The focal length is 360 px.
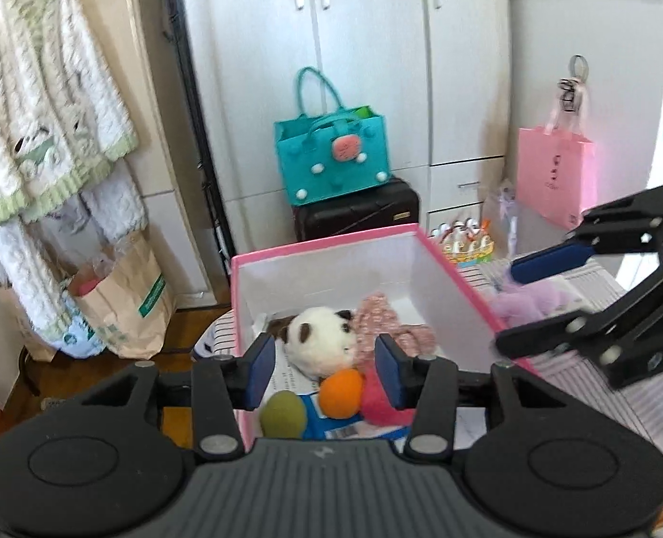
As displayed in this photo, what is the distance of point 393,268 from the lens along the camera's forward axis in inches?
16.01

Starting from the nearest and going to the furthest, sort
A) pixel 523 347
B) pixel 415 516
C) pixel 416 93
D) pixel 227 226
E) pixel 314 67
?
pixel 415 516
pixel 523 347
pixel 314 67
pixel 416 93
pixel 227 226

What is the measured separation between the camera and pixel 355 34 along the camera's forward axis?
857 mm

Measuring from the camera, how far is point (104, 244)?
105.7 centimetres

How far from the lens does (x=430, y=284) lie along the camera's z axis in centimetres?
37.2

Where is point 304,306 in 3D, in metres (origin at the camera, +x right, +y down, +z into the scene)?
(-0.030, 0.042, 0.407)

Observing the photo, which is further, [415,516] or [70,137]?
[70,137]

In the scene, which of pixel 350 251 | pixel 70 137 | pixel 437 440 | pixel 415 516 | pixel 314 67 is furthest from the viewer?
pixel 314 67

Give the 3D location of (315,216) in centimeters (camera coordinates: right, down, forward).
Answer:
(-4.2, -13.7, 92.5)

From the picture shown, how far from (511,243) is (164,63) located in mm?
1398

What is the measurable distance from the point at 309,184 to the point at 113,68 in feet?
2.391

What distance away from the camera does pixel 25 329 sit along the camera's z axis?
911mm

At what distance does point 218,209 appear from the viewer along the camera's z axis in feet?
3.575

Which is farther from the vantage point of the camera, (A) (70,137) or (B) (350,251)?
(A) (70,137)

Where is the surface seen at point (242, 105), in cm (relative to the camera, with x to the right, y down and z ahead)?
(-24.8, -46.1, 90.9)

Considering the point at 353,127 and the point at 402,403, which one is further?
the point at 353,127

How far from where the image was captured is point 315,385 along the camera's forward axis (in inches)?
13.53

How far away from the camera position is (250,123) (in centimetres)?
94.5

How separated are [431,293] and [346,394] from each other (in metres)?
0.150

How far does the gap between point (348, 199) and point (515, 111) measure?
742 millimetres

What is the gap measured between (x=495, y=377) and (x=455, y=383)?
0.53 inches

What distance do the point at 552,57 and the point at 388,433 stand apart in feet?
3.779

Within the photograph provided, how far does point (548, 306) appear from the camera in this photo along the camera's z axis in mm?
352
